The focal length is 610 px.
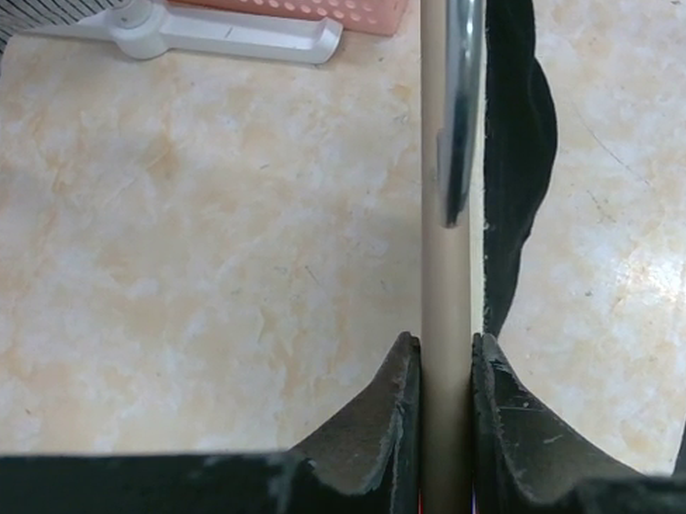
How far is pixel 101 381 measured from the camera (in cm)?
49.1

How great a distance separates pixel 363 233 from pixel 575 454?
40.1 centimetres

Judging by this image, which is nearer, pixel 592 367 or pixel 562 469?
pixel 562 469

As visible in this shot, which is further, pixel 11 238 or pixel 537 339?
pixel 11 238

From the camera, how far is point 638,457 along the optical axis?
0.372 metres

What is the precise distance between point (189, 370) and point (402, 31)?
32.6 centimetres

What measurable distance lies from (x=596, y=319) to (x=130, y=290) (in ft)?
1.175

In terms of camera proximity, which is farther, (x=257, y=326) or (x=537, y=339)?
(x=257, y=326)

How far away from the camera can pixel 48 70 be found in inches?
23.82

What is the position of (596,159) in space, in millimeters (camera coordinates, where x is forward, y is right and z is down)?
(442, 194, -75)

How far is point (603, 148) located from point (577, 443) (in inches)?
16.39

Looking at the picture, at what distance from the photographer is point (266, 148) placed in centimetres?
52.1

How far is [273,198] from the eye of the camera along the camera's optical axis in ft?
1.651

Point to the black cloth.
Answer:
(518, 146)

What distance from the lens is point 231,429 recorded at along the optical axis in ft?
1.486

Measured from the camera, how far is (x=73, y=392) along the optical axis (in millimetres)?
494

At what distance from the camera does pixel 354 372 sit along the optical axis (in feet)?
1.448

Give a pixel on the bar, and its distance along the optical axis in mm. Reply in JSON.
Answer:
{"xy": [449, 287], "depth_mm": 121}

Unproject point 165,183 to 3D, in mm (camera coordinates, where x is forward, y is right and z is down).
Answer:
(534, -143, -60)
